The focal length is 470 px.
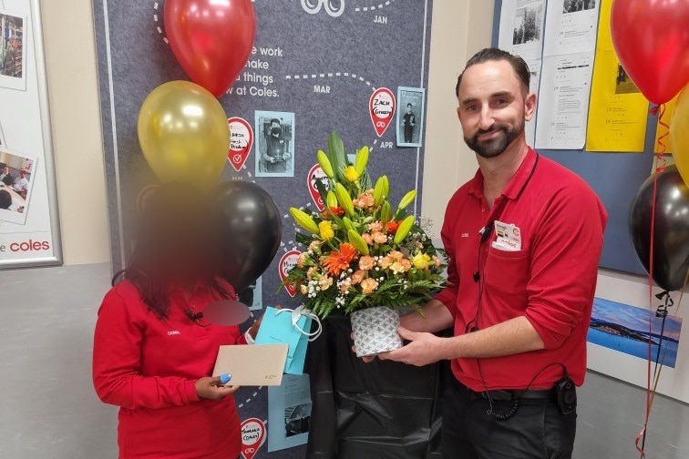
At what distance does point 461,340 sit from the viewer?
1.15 metres

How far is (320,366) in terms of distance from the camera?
1.36 m

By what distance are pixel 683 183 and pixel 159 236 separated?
122cm

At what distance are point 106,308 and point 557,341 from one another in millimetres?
1019

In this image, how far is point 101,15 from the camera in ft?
4.27

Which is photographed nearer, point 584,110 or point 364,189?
point 364,189

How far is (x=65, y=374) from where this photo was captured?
4.63ft

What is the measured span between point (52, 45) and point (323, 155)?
0.81 meters

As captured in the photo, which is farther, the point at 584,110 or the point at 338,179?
the point at 584,110

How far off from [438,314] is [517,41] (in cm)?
110

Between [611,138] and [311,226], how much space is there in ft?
3.25

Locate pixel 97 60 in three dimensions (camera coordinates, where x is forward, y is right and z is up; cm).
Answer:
(133, -70, 48)

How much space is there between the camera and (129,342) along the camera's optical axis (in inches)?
40.1

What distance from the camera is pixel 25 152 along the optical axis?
4.19ft

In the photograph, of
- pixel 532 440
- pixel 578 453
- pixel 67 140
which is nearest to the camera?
pixel 532 440

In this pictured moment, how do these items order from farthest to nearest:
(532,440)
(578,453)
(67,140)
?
1. (578,453)
2. (67,140)
3. (532,440)

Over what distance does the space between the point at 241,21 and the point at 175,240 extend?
1.96 ft

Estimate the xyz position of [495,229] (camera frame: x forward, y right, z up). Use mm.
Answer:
(1160, 374, 1)

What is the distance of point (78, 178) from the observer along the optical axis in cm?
137

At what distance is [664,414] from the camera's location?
54.9 inches

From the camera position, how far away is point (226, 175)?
1.54 meters

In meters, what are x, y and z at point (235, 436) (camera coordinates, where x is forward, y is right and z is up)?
(1.21, -0.28, -0.54)

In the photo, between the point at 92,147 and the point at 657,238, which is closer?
the point at 657,238
